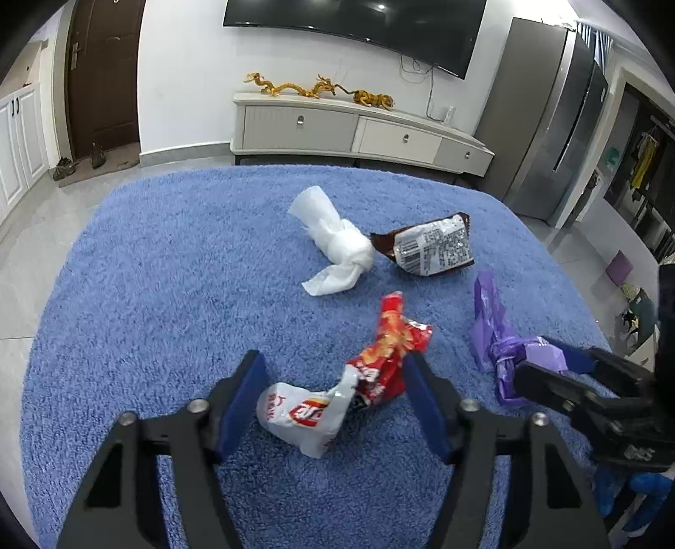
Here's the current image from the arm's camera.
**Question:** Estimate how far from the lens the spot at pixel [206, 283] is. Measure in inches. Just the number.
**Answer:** 6.0

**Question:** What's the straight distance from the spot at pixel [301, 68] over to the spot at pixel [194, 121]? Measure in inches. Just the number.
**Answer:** 26.2

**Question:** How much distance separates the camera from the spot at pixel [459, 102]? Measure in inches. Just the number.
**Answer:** 59.8

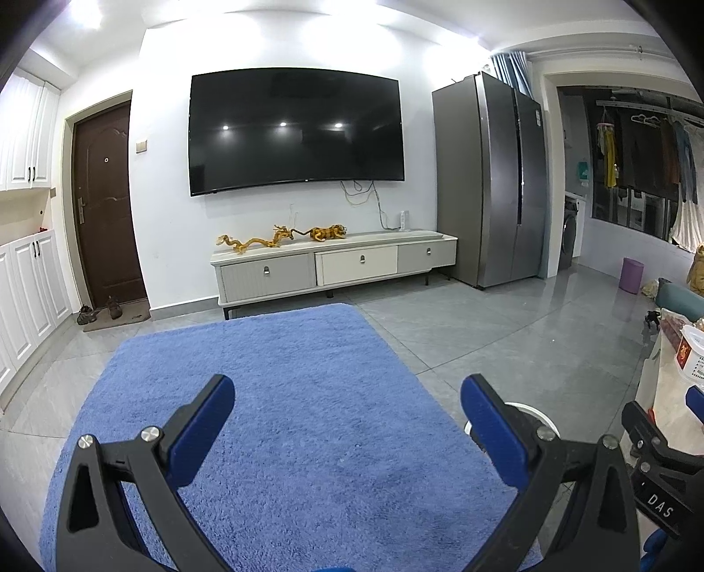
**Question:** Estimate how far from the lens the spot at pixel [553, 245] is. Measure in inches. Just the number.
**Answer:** 82.7

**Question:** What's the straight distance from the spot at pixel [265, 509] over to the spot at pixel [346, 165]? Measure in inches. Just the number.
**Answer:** 76.3

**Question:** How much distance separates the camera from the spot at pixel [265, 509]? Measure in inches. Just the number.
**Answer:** 7.7

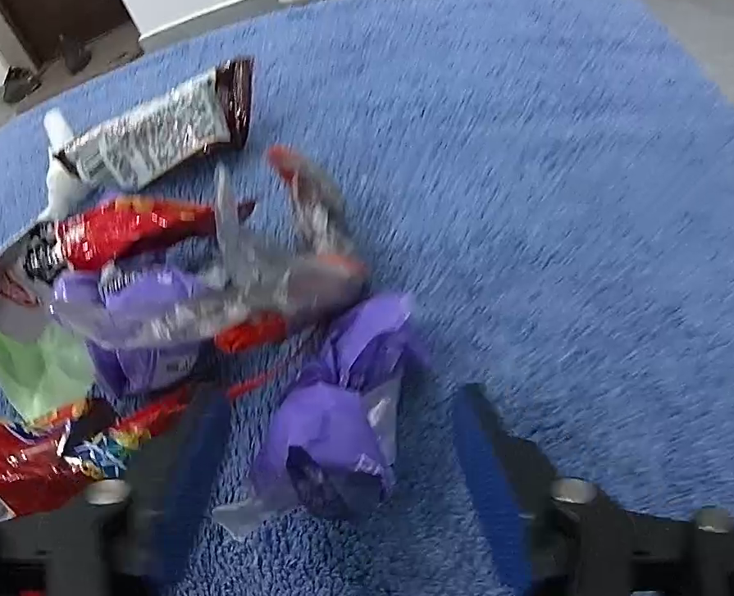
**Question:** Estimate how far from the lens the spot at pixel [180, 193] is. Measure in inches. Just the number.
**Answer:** 8.8

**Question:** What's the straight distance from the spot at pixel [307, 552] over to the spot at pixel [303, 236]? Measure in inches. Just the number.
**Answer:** 3.8

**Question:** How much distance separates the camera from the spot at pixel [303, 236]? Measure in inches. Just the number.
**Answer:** 6.3

